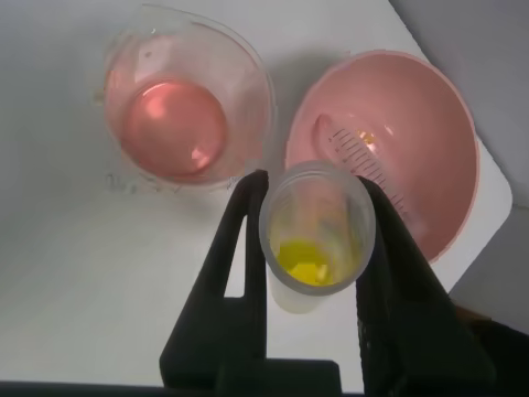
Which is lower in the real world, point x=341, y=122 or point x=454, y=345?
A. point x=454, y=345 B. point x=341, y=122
B.
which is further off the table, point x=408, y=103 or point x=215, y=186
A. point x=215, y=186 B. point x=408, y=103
B.
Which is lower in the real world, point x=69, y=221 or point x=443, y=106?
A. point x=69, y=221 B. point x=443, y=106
A.
